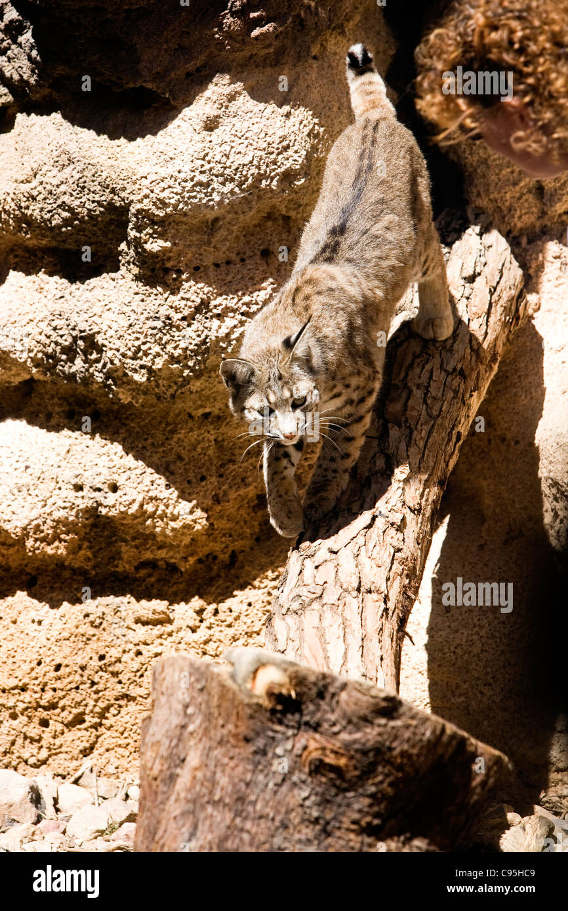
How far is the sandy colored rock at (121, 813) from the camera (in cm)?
441.2
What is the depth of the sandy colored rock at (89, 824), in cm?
423.8
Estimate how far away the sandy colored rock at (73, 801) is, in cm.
460.2
